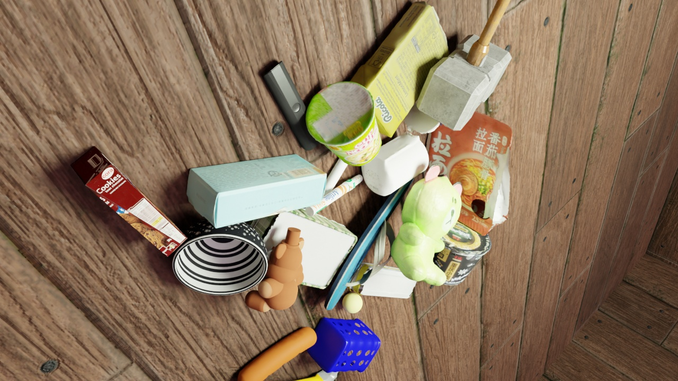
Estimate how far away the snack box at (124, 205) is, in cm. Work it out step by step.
Edges: (80, 156), (176, 249)
Real size ≈ 15.2 cm
Apparent size = √((176 − 80)² + (249 − 156)²) = 134 px
Focal length ≈ 490 px
Depth = focal length × real size ÷ apparent size = 490 × 15.2 ÷ 134 = 55.6 cm
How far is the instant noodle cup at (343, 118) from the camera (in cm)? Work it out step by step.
Edges: (349, 81), (349, 165)
Real size ≈ 12.2 cm
Apparent size = 165 − 81 = 84 px
Depth = focal length × real size ÷ apparent size = 490 × 12.2 ÷ 84 = 71.2 cm
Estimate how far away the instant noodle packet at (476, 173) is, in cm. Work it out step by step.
Edges: (479, 112), (479, 233)
Real size ≈ 22.3 cm
Apparent size = 233 − 112 = 121 px
Depth = focal length × real size ÷ apparent size = 490 × 22.3 ÷ 121 = 90.3 cm
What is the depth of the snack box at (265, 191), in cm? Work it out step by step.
Edges: (188, 199), (326, 180)
Real size ≈ 18.6 cm
Apparent size = √((326 − 188)² + (199 − 180)²) = 139 px
Depth = focal length × real size ÷ apparent size = 490 × 18.6 ÷ 139 = 65.6 cm
